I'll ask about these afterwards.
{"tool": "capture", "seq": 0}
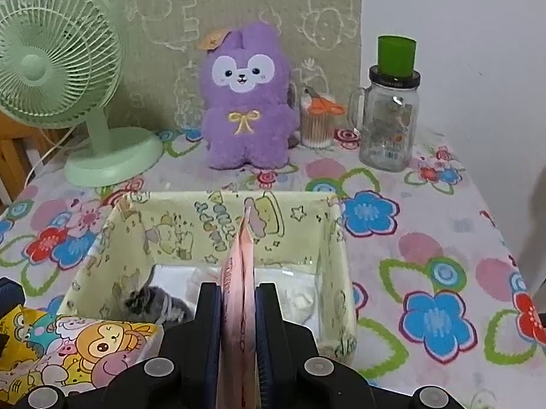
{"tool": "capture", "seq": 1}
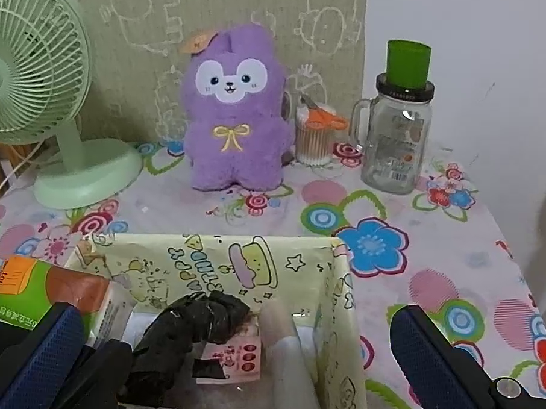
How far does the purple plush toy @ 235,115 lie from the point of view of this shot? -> approximately 442 millimeters
